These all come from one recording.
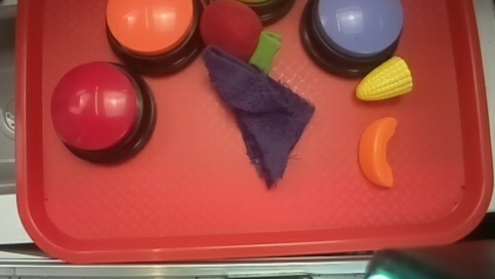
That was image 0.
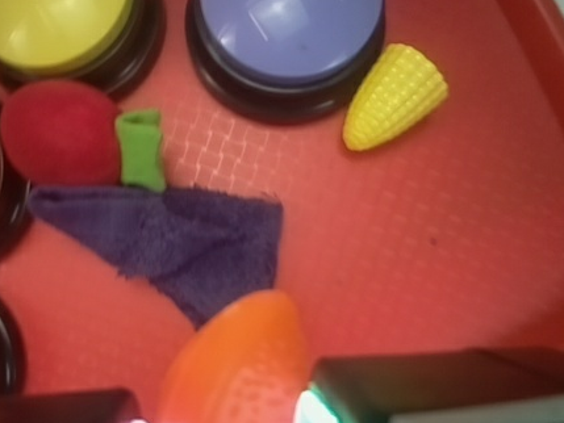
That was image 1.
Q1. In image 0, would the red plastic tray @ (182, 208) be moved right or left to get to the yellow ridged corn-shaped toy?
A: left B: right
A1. B

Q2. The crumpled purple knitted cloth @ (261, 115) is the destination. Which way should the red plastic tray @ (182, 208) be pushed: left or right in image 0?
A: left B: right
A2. B

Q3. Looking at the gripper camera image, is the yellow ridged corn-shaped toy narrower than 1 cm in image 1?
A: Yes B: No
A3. B

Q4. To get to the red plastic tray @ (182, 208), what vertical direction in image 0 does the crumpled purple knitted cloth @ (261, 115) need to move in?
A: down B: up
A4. A

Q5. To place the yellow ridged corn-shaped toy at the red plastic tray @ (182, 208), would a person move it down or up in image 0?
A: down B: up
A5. A

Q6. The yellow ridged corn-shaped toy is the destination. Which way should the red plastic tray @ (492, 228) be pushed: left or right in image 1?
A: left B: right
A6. A

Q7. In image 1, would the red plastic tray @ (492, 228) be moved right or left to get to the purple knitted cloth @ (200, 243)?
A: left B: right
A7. A

